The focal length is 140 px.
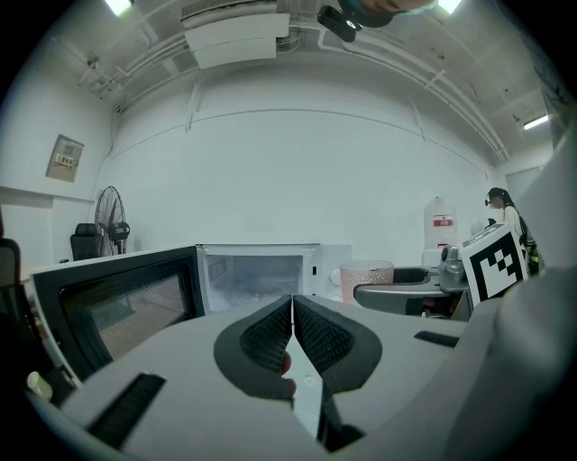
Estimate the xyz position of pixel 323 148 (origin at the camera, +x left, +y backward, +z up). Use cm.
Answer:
(-28.4, -101.2, 67.8)

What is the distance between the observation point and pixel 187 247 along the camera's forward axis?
286 millimetres

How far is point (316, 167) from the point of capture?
1009 millimetres

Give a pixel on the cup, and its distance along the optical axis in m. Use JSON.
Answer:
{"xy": [365, 280], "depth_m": 0.145}

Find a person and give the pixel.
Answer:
[508, 215]

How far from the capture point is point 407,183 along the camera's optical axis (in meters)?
1.036

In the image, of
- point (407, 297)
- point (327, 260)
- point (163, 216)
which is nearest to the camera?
point (407, 297)

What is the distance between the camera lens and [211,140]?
98.3 cm

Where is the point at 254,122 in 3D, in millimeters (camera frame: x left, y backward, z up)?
(302, -997, 951)

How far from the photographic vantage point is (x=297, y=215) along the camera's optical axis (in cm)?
100.2

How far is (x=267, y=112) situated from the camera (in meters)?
1.001

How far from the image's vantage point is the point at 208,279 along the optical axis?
359mm

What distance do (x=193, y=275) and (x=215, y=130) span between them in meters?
1.304

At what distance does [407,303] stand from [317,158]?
1.126 metres

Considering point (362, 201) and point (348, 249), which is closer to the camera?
point (348, 249)

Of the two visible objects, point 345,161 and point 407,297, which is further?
point 345,161

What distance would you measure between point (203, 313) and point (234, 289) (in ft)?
0.610

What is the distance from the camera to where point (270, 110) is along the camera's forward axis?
100.2cm

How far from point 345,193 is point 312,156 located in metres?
0.400
